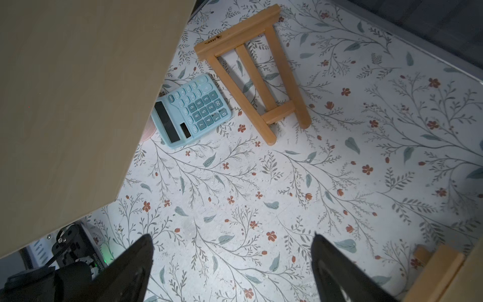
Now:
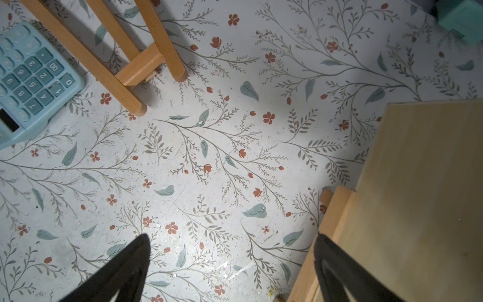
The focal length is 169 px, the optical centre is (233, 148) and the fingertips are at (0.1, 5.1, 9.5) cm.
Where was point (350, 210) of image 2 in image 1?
[457, 274]
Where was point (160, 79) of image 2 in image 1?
[283, 123]
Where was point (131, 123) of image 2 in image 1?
[256, 149]
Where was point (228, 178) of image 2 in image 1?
[324, 209]
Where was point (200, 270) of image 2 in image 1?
[289, 280]
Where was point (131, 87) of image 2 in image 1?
[268, 125]
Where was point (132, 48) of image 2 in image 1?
[270, 100]
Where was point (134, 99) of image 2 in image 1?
[272, 134]
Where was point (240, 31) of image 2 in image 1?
[349, 100]
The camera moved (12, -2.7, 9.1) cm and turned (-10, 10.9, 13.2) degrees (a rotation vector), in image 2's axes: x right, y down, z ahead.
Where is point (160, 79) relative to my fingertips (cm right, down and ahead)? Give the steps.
Same point in image 1: (283, 123)
Lens distortion: small
Corrected for the turn = (283, 123) rotated by (10, -10.9, -13.2) degrees = (241, 86)
Disparity in x = 241 - 160 = 81 px
Pixels from centre = 241 - 233 = 8 px
Depth = (focal length * move right - pixels from centre * move ahead) / disparity = (169 * 12 - 8 * 9.1) / 81 = (2028 - 72.8) / 81 = 1955.2 / 81 = 24.1 cm
Right of the camera ~ -10.4 cm
Down from the camera ~ -9.1 cm
From the fingertips = (right, down, depth) - fingertips = (-10.4, -9.1, 24.1) - (0.1, 5.1, 9.5) = (-10.5, -14.2, 14.6) cm
Between the fingers? no
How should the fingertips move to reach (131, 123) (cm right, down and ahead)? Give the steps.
Same point in image 1: (256, 149)
Lens distortion: small
Corrected for the turn = (256, 149) rotated by (10, -10.9, -13.2) degrees = (220, 118)
Disparity in x = 220 - 131 = 89 px
Pixels from centre = 220 - 233 = -13 px
Depth = (focal length * move right - pixels from centre * move ahead) / disparity = (169 * 12 - (-13) * 9.1) / 89 = (2028 - (-118.3)) / 89 = 2146.3 / 89 = 24.1 cm
Right of the camera ~ -14.5 cm
Down from the camera ~ -3.3 cm
From the fingertips = (right, down, depth) - fingertips = (-14.5, -3.3, 24.1) - (0.1, 5.1, 9.5) = (-14.6, -8.4, 14.6) cm
Between the fingers? no
